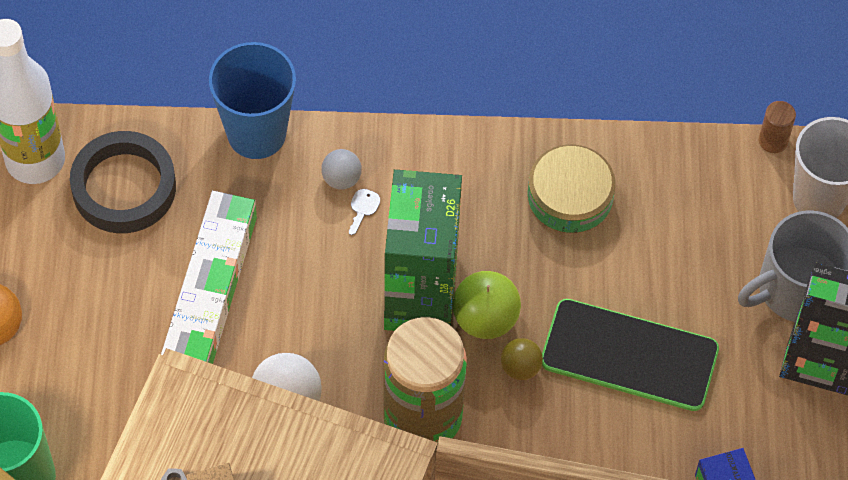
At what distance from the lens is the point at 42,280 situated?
8.033ft

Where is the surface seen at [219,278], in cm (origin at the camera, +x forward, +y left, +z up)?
(241.0, 19.5, -3.7)

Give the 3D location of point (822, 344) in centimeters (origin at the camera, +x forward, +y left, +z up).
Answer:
(233.1, -36.8, -9.7)

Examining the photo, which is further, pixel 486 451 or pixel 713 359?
pixel 713 359

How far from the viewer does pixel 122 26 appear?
3.412 meters

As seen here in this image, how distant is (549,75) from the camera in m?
3.388

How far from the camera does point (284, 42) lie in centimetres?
340.5

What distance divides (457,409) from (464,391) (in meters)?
0.081

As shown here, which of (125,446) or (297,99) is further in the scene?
(297,99)

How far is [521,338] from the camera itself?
239.4cm

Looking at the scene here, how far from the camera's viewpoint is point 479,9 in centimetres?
343.5

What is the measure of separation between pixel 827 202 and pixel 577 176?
0.244 metres

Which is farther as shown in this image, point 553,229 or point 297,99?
point 297,99

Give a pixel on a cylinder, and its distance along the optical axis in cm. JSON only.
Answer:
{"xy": [777, 126], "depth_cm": 248.1}

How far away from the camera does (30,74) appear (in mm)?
2358

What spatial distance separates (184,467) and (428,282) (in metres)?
0.325

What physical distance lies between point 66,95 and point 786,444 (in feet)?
4.372

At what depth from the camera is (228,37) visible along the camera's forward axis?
340.7cm
